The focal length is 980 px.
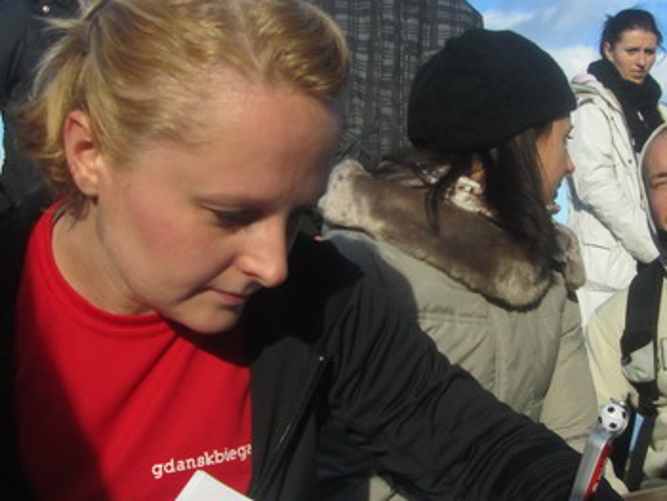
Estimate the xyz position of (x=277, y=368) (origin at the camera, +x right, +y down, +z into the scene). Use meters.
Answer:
(-0.08, 0.17, 1.43)

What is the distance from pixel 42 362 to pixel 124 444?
0.15 meters

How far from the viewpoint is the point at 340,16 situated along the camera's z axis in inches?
138

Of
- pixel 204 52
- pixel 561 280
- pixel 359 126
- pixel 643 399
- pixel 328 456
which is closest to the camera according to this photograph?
pixel 204 52

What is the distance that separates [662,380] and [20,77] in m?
2.00

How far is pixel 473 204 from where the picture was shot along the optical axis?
2.20 meters

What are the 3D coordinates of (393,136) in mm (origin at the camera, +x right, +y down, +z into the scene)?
(211, -400, 3432)

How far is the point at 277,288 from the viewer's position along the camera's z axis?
1480 mm

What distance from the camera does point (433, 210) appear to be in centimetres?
213

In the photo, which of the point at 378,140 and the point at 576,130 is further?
the point at 576,130

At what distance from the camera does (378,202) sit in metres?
2.14

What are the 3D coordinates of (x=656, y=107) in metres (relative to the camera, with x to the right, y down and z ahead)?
(1.53, -0.68, 4.55)

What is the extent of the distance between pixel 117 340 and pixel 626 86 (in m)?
3.62

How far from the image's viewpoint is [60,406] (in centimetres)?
130

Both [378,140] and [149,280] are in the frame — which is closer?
[149,280]

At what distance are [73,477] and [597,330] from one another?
74.7 inches

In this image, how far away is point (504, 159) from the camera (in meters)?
2.22

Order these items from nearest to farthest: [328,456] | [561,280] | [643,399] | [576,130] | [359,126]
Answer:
[328,456]
[561,280]
[643,399]
[359,126]
[576,130]

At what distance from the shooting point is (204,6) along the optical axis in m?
1.22

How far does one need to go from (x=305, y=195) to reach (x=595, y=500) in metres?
0.49

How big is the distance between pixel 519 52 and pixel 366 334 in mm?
1037

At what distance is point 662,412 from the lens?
269 centimetres

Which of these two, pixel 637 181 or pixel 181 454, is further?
pixel 637 181
